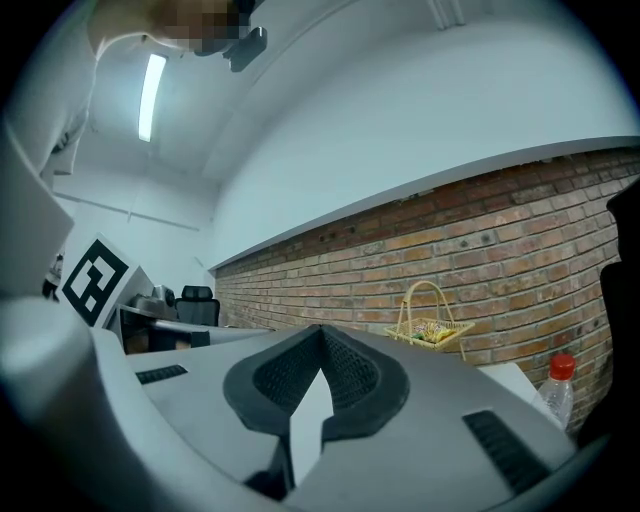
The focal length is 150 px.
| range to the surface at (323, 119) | 0.84m. |
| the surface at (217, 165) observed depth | 2.23m. |
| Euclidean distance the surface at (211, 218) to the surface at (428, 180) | 3.19m. |
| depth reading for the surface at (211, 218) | 2.46m. |
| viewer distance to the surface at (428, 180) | 0.44m. |
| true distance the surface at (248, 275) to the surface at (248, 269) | 0.06m. |
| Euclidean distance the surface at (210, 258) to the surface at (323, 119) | 2.44m. |
